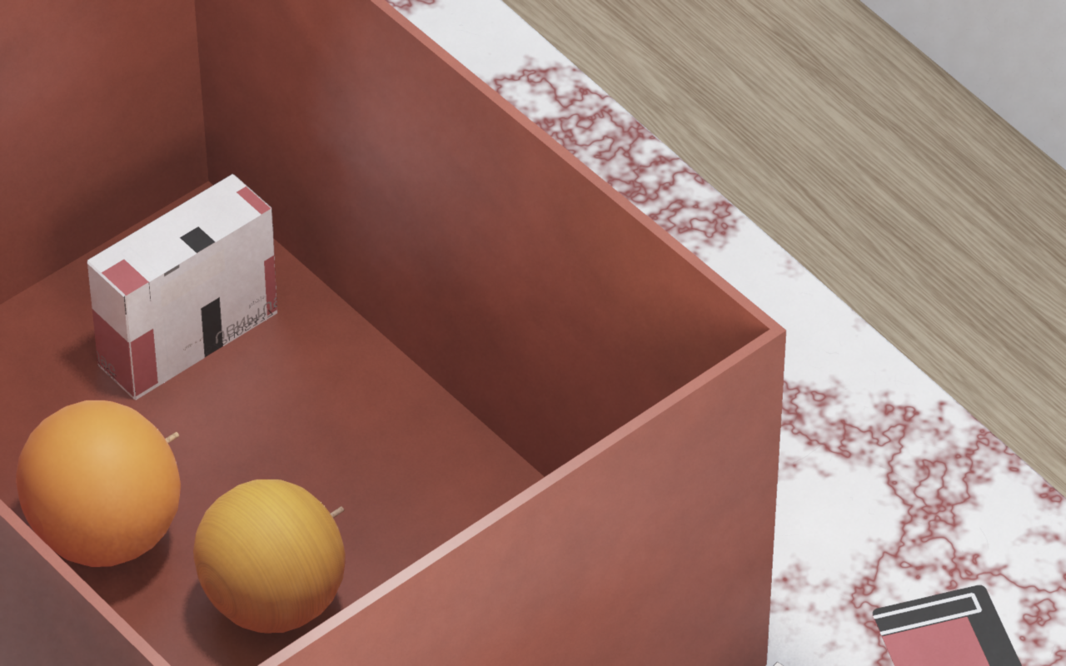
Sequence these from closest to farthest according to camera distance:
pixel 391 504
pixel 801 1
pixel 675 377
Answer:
1. pixel 675 377
2. pixel 391 504
3. pixel 801 1

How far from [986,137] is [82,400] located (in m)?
1.559

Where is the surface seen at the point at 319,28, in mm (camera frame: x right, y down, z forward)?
(-96, -136, 2010)

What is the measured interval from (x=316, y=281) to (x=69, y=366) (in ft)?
0.415

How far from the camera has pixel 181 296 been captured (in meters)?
2.067

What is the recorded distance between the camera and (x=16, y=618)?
180.8 centimetres

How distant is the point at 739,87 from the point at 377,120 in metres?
1.580

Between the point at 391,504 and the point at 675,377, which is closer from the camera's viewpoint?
the point at 675,377

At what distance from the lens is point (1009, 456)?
2071 mm

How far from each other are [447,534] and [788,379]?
0.609 ft

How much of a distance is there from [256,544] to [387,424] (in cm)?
14.8

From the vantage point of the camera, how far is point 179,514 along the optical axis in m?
2.044

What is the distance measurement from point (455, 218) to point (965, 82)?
1.614m

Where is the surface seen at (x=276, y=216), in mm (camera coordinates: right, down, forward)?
(-123, -55, 2146)

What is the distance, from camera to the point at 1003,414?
10.948ft

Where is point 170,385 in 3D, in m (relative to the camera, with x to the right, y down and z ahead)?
(-0.169, 0.025, 2.097)

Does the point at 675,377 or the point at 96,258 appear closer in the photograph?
the point at 675,377

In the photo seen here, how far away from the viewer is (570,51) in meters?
3.598

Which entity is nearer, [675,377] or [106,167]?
[675,377]

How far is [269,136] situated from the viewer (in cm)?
210.8

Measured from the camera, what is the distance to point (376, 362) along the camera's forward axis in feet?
6.911

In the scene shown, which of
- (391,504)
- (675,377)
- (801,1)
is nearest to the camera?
(675,377)

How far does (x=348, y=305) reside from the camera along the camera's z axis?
2.131 meters
